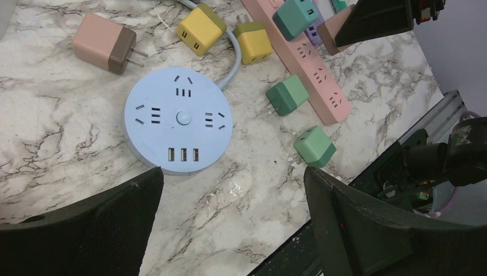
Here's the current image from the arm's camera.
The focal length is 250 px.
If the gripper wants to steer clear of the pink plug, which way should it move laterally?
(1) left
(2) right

2

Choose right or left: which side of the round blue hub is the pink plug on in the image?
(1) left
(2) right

1

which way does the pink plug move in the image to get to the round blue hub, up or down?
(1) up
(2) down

2

